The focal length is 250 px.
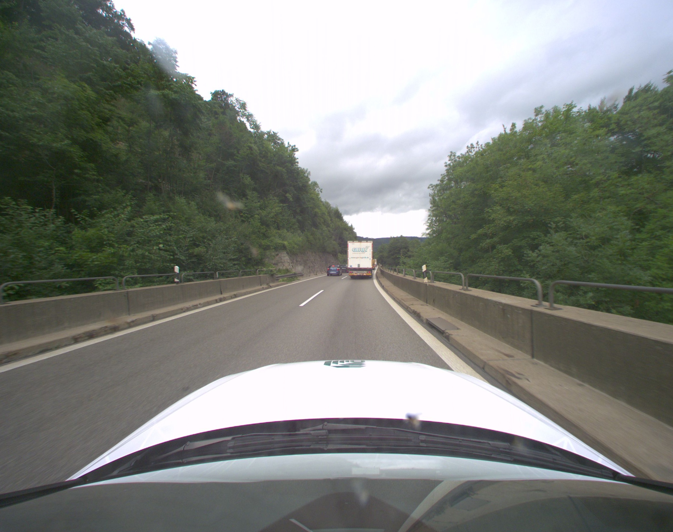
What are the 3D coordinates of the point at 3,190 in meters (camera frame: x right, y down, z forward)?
(-16.62, -3.60, 12.40)

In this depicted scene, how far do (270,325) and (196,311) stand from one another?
3798mm

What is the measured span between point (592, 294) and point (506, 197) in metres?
6.59

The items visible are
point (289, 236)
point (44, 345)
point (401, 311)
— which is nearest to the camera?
point (44, 345)

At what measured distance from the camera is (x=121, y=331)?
6006 mm

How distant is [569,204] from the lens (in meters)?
12.6

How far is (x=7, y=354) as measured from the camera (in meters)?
4.08

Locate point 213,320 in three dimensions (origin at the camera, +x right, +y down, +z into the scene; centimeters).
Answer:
(-358, 156, 708)

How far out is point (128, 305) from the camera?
7087mm

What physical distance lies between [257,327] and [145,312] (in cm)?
405

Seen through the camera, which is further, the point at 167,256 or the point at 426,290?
the point at 167,256

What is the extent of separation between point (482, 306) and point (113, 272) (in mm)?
13519

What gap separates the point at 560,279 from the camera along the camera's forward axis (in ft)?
37.3

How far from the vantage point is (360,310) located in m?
8.55

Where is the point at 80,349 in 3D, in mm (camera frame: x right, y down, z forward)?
(-4956, 1598, 4779)

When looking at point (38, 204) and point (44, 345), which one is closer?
point (44, 345)

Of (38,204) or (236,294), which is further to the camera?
(38,204)

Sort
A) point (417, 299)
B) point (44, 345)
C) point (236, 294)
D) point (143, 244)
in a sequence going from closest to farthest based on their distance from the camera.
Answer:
point (44, 345)
point (417, 299)
point (236, 294)
point (143, 244)

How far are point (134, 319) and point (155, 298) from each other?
1.61 m

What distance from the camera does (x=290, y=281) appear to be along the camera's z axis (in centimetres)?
2282

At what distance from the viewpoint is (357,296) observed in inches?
497

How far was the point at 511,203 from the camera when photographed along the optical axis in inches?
542

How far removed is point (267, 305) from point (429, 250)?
31490 mm
